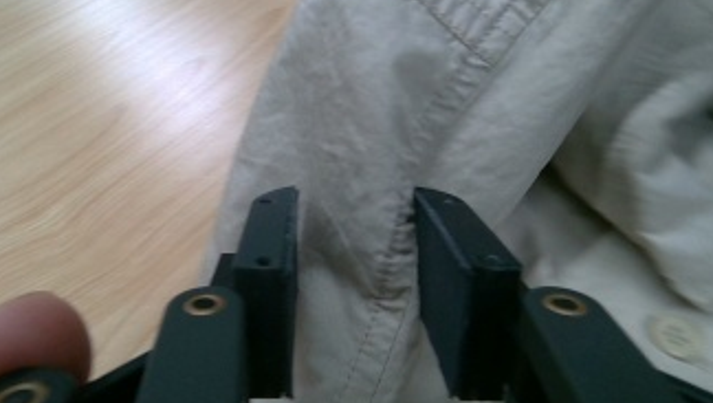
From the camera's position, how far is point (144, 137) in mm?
192

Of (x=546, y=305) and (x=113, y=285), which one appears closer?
(x=546, y=305)

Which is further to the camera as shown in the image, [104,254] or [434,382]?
[104,254]

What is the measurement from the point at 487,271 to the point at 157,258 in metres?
0.121

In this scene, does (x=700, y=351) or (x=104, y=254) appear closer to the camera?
(x=700, y=351)

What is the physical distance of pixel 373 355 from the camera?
0.321 feet

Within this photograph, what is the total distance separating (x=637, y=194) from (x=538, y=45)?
0.061m

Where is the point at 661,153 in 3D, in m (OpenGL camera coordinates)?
(0.084, 0.013, -0.139)

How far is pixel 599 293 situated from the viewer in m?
0.121

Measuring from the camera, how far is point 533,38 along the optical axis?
98 millimetres

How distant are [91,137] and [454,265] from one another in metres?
0.180

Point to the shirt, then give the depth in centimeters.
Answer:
(419, 80), 9.9 centimeters

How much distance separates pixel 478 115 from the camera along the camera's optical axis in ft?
0.329

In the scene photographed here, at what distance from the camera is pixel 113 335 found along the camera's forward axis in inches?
5.55

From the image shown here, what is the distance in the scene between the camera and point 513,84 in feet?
0.325

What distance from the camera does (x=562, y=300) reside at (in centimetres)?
7.2

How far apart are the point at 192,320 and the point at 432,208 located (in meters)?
0.049

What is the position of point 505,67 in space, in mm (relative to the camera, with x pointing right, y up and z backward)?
(29, 27, -98)
